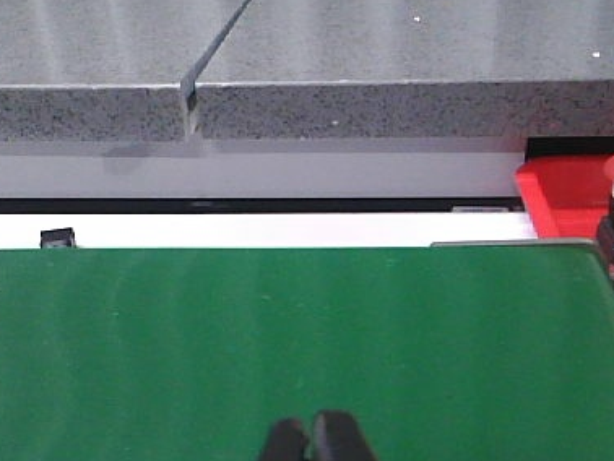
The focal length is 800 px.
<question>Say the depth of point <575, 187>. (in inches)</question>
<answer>21</answer>
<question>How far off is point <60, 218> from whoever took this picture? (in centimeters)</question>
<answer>57</answer>
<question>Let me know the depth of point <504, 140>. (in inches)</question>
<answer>21</answer>
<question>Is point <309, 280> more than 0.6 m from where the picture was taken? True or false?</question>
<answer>false</answer>
